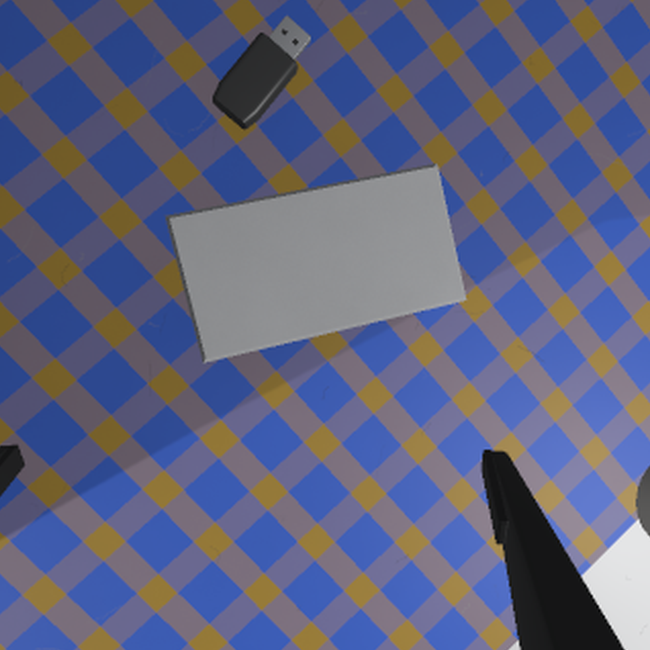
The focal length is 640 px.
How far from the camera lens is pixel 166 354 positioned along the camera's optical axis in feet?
0.82

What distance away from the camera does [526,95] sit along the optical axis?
273 millimetres

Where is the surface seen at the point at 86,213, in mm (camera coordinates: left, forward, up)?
(88, 248, 40)

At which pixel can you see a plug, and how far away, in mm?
(260, 74), 248 mm

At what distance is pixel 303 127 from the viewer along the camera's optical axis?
0.26 metres

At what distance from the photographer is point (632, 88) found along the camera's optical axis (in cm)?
28.0

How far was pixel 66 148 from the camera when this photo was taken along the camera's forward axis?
0.25 meters

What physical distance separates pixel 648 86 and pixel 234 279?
21.0 cm

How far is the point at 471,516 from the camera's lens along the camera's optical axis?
0.27 m

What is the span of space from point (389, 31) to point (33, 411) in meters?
0.20

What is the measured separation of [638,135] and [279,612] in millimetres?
255

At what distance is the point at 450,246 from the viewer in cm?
20.5

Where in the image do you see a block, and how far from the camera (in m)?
[315, 260], 0.199 m

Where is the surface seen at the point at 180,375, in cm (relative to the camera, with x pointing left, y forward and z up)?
(5.5, 25.1, -2.0)

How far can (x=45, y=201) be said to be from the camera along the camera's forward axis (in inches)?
9.68
